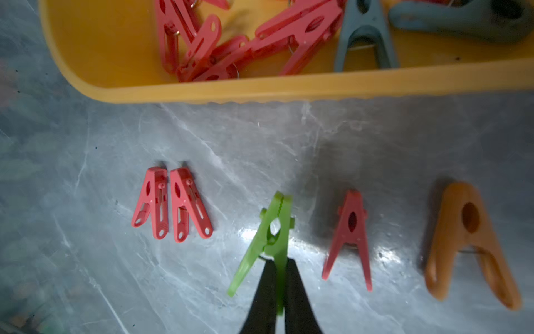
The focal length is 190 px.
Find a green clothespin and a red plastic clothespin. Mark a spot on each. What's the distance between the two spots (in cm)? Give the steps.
Green clothespin: pixel (267, 246), depth ≈ 9.3 cm
Red plastic clothespin: pixel (306, 22), depth ≈ 10.7 cm
Offset across the image ≈ 11.5 cm
Depth offset = 10.7 − 9.3 = 1.4 cm
Total distance = √(offset across the image² + depth offset²) = √(11.5² + 1.4²) = 11.6 cm
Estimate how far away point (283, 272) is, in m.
0.08
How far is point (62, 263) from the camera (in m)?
0.21
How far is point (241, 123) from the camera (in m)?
0.14
